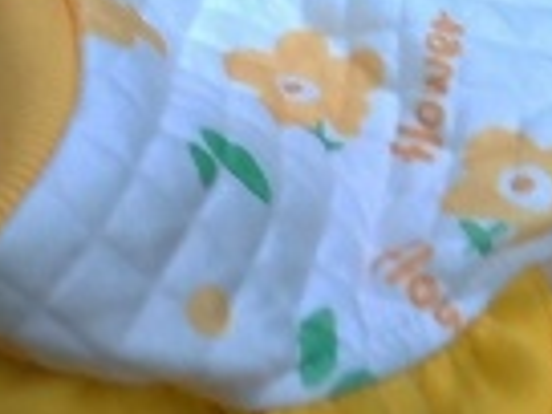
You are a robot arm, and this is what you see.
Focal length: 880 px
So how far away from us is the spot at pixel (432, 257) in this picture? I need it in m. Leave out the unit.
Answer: 0.141
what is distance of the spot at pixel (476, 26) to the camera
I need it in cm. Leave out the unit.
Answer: 16.5
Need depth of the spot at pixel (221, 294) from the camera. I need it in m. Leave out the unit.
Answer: 0.120
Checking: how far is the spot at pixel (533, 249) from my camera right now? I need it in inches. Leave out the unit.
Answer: 5.8
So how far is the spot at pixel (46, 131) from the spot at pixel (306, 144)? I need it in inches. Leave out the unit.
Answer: 2.0
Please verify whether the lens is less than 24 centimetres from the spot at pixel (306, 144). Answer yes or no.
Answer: Yes
